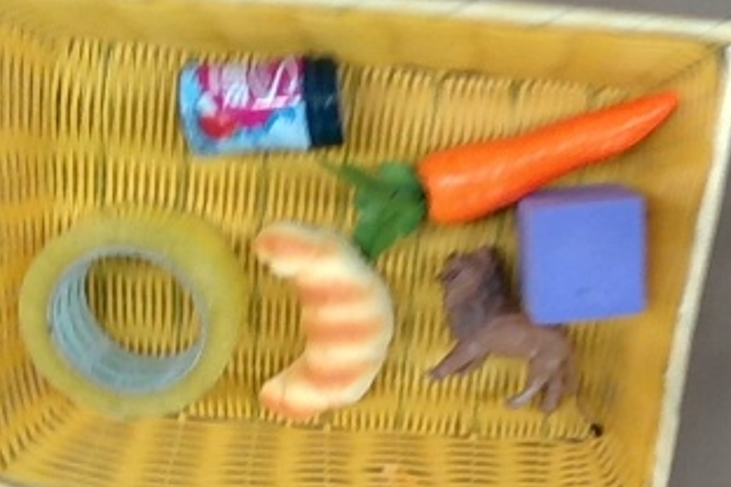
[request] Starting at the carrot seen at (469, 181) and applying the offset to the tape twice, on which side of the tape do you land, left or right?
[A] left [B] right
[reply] A
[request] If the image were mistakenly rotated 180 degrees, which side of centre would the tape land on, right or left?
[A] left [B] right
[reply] B
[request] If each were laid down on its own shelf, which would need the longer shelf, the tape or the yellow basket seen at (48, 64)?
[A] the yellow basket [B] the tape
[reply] A
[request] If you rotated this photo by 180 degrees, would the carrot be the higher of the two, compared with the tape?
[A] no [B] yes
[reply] A
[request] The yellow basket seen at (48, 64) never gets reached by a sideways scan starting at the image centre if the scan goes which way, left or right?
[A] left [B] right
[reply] B
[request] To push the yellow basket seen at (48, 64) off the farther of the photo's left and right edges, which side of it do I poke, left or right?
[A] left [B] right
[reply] A
